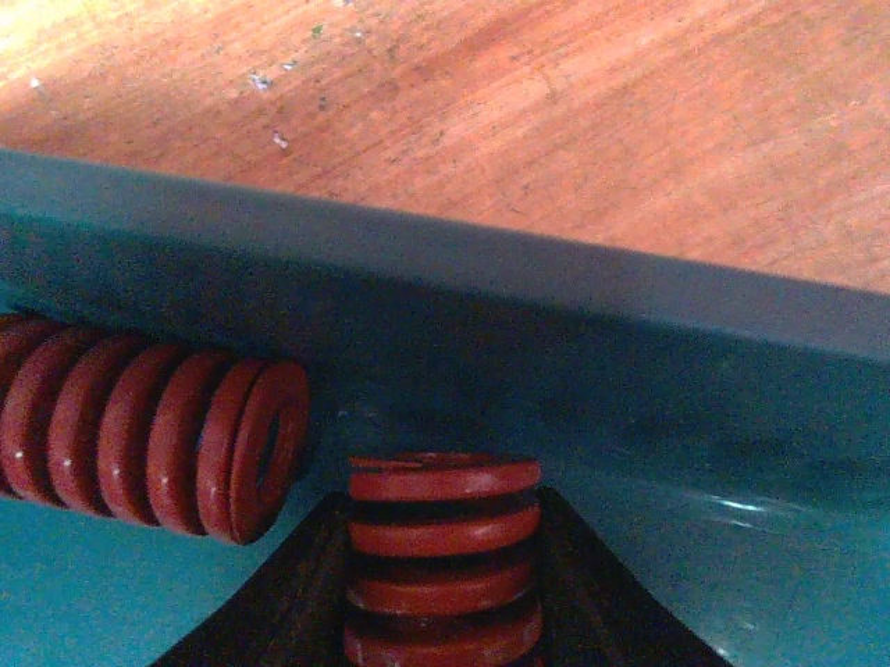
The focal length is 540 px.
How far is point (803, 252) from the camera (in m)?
0.11
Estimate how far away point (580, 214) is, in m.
0.11
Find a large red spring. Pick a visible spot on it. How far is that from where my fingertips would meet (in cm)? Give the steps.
Where the fingertips would meet: at (445, 517), depth ≈ 9.6 cm
Large red spring: at (440, 589), depth ≈ 6.8 cm
Ahead = object depth - fingertip depth = 6.8 - 9.6 = -2.8 cm
Right of the fingertips ≈ -0.1 cm
Down from the fingertips ≈ 0.0 cm
Distance = √(ahead² + right² + down²) = √((-2.8)² + (-0.1)² + 0.0²) = 2.8 cm
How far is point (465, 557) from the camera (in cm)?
7.4
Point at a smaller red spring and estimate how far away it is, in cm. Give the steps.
Pixel: (134, 430)
Edge pixels: (127, 519), (158, 344)
Size in pixels = √((158 - 127)² + (519 - 344)²) = 178 px
Actual size ≈ 2.6 cm
Distance = focal length × actual size / size in pixels = 540 × 2.6 / 178 = 7.9 cm
